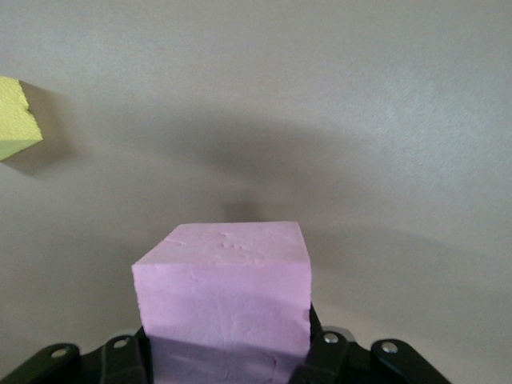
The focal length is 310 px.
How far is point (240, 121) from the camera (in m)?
0.244
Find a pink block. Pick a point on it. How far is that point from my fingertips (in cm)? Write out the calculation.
Where the fingertips would meet: pixel (237, 306), depth ≈ 16.4 cm
Pink block: pixel (222, 290), depth ≈ 10.6 cm
Forward = object depth - fingertip depth = 10.6 - 16.4 = -5.8 cm
Right of the fingertips ≈ -0.1 cm
Down from the fingertips ≈ -2.7 cm
Total distance = √(forward² + right² + down²) = √((-5.8)² + (-0.1)² + (-2.7)²) = 6.4 cm
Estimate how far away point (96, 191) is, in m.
0.285
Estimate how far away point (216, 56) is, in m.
0.238
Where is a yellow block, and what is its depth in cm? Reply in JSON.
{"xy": [20, 132], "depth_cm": 26.9}
